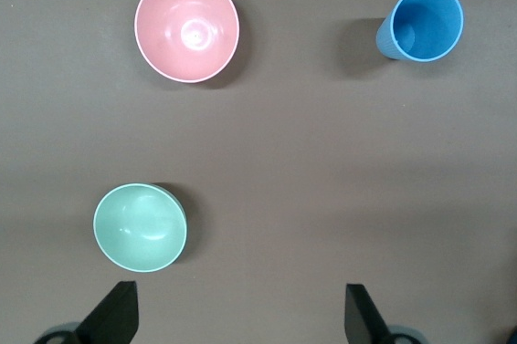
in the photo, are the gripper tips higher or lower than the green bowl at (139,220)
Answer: Lower
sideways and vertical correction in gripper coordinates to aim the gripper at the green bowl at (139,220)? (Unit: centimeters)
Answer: 18.8 centimeters left, then 7.6 centimeters down
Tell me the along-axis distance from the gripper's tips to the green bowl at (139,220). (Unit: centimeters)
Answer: Approximately 38.6 centimeters
